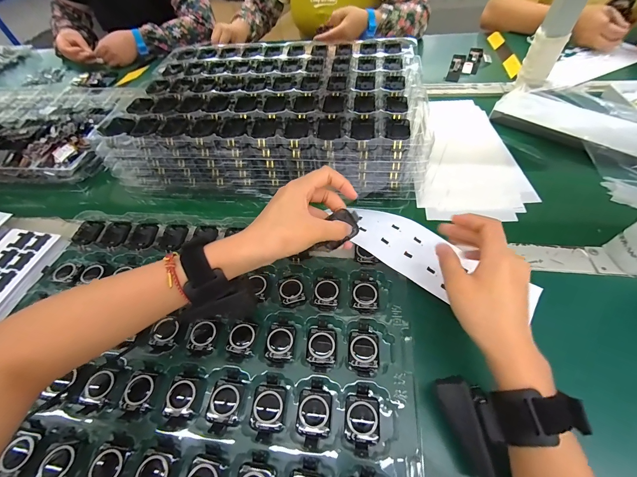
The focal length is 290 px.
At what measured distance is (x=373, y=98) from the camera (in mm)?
440

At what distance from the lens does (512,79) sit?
2.091 ft

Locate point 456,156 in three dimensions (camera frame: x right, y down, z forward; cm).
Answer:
(24.3, -14.5, 50.5)

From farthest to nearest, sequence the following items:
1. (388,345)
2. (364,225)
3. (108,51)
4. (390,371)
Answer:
1. (108,51)
2. (364,225)
3. (388,345)
4. (390,371)

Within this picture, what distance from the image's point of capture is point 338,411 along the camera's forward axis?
0.28m

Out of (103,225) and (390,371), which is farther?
(103,225)

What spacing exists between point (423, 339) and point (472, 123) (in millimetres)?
435

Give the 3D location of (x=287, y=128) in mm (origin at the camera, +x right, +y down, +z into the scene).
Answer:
(-44, -157, 404)

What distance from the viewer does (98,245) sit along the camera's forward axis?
41.5cm

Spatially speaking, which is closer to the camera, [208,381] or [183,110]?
[208,381]

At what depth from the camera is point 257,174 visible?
17.53 inches

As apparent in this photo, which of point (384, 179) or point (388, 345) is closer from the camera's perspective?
point (388, 345)

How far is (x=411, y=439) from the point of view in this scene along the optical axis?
26.2cm

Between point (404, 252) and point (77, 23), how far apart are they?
1.28 metres

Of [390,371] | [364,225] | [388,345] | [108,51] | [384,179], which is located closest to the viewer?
[390,371]

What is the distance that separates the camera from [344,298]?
35.3cm

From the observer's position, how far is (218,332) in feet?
1.10

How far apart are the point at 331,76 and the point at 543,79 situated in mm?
443

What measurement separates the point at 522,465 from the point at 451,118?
1.809ft

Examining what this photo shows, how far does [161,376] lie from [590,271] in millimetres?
520

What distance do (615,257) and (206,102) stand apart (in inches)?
23.98

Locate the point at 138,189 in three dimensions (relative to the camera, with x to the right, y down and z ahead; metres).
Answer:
(-0.308, -0.084, 0.489)

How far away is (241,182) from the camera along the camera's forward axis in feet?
1.51
